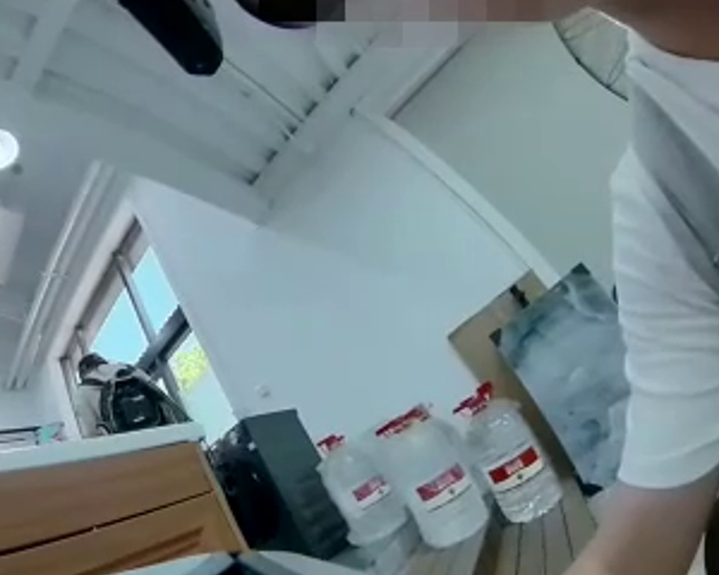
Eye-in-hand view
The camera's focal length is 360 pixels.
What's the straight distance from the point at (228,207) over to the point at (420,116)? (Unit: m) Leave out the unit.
1.6
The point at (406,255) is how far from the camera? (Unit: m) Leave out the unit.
2.5
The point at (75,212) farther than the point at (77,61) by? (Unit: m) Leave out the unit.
2.3
